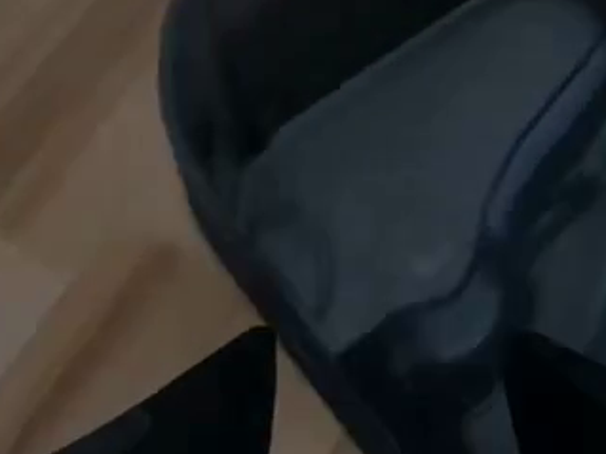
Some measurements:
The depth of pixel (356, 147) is 192 mm.
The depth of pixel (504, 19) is 201 mm.
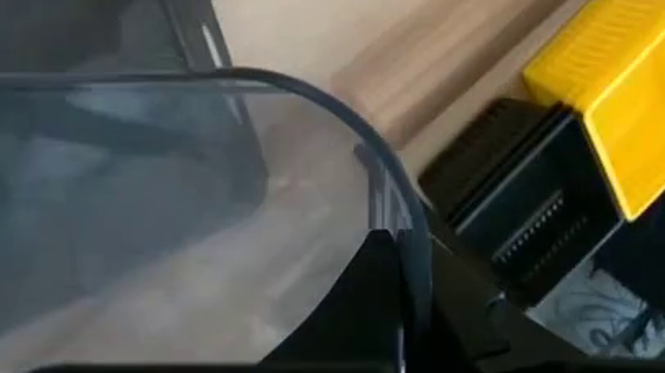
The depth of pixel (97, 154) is 299 mm.
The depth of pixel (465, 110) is 368 mm.
